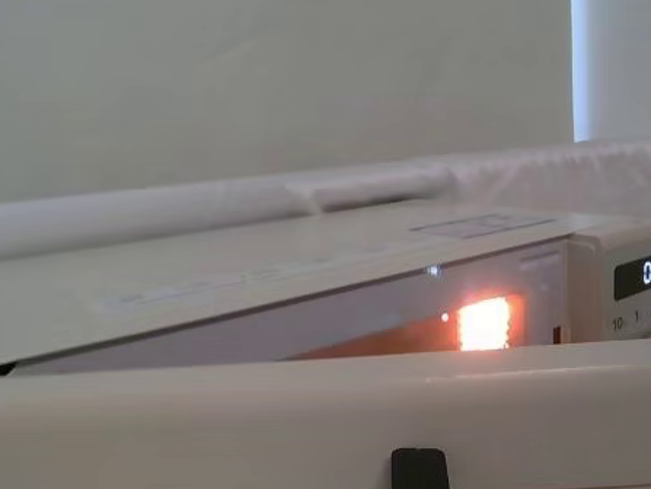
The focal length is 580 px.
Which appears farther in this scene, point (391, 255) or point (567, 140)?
point (567, 140)

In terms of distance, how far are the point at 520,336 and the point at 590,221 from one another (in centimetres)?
10.7

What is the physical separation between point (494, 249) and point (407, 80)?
0.490 m

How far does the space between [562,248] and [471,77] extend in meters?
0.533

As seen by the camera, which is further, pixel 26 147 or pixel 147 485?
pixel 26 147

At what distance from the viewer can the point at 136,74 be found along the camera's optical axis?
58.8 cm

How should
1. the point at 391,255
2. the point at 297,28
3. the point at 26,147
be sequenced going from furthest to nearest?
the point at 297,28 > the point at 26,147 > the point at 391,255

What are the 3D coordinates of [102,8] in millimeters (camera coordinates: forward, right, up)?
(566, -207, 221)

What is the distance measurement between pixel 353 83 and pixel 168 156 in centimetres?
24.9

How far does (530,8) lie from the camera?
34.79 inches

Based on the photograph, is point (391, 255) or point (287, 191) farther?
point (287, 191)

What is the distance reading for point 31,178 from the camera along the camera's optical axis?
0.548m

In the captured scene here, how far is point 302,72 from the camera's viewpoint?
683mm

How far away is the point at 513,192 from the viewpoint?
2.294ft

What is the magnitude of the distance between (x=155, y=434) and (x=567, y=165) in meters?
0.705

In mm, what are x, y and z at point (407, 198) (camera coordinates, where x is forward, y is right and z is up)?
(631, 90, 50)

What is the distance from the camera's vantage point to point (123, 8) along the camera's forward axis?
575 mm

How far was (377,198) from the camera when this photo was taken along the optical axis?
24.08 inches

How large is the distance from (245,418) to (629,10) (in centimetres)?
100.7

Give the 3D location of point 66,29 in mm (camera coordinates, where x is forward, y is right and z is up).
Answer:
(553, -234, 195)

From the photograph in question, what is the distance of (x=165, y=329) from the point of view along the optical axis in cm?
23.5

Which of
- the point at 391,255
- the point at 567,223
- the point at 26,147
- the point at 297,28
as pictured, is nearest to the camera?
the point at 391,255

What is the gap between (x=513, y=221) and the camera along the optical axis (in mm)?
407
